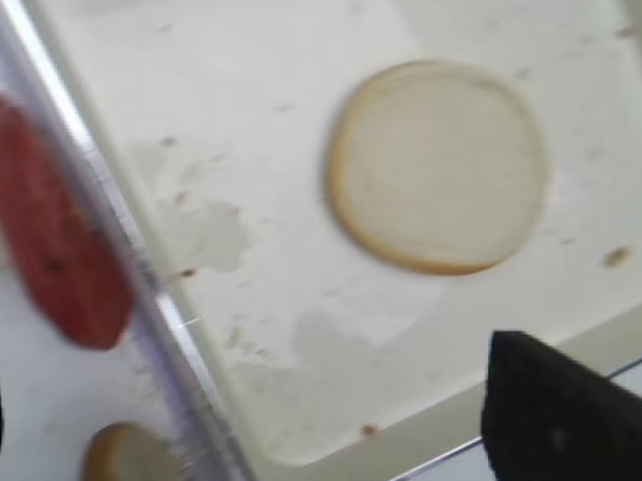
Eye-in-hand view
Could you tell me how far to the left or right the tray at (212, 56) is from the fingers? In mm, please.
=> Roughly 10 mm to the left.
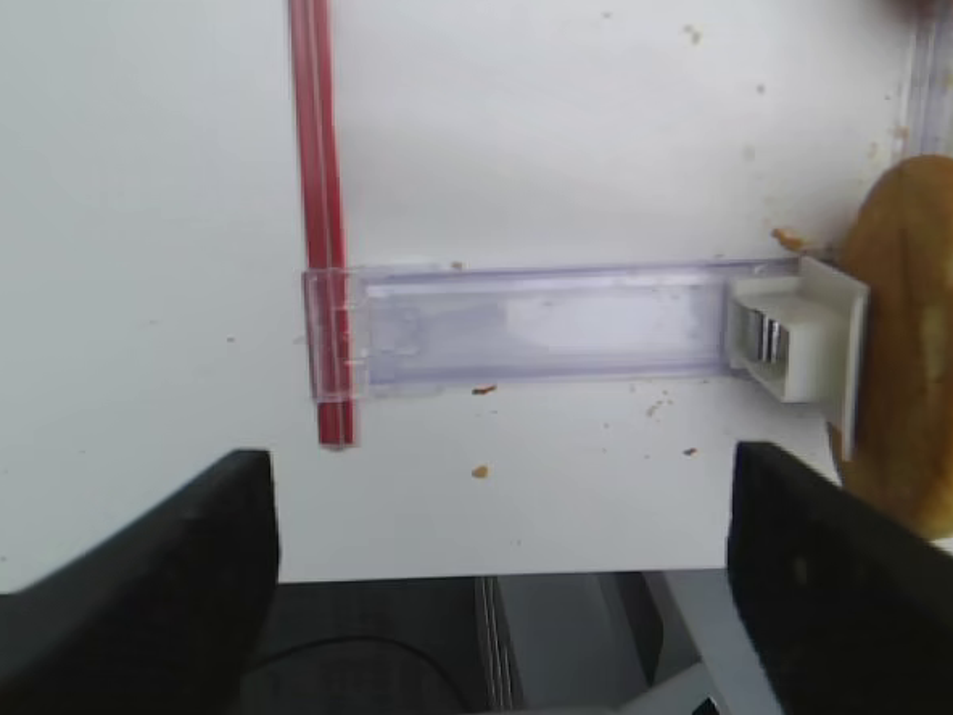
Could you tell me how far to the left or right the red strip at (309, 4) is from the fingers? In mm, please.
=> Roughly 49 mm to the left.
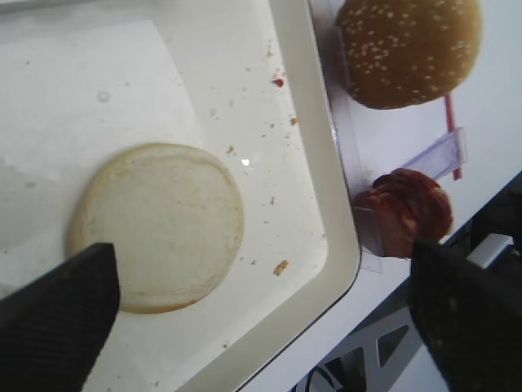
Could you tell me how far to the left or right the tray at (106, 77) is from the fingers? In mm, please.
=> Roughly 76 mm to the left.
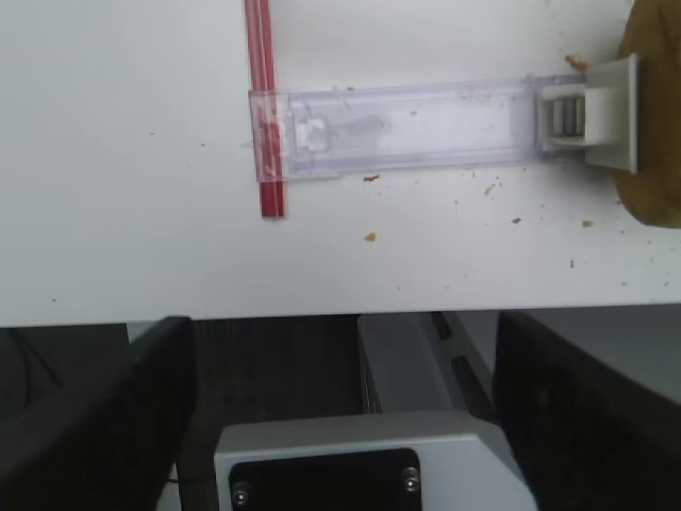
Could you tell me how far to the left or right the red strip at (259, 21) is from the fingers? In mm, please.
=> Roughly 34 mm to the left.
